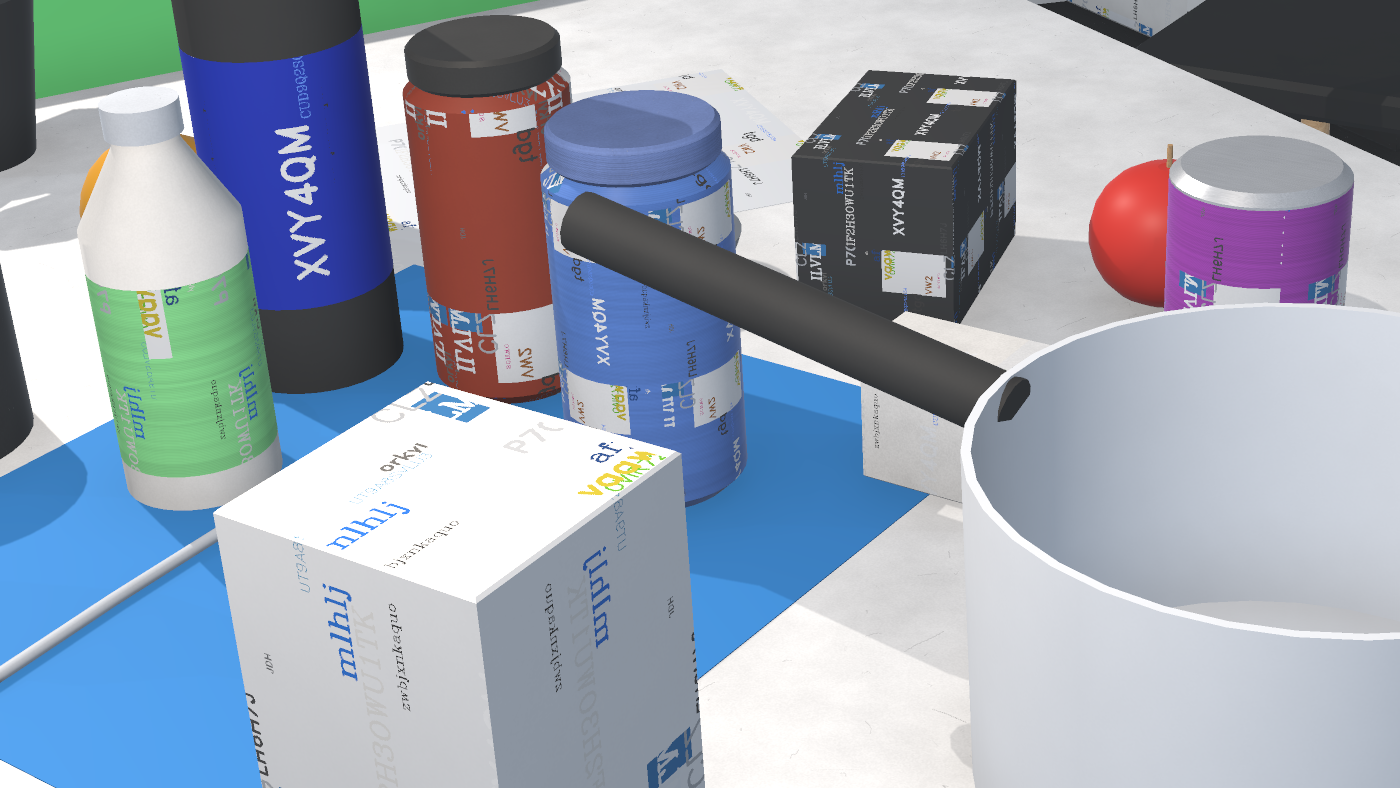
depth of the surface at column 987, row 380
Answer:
The surface at column 987, row 380 sits about 71 centimeters away.
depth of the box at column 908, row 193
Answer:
The box at column 908, row 193 sits about 98 centimeters away.
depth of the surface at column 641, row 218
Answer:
The surface at column 641, row 218 sits about 77 centimeters away.
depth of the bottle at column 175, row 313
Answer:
The bottle at column 175, row 313 sits about 86 centimeters away.
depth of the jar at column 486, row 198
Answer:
The jar at column 486, row 198 sits about 92 centimeters away.
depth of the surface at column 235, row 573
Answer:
The surface at column 235, row 573 sits about 48 centimeters away.
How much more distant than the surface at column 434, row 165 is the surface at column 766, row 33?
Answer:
Estimated 47 centimeters.
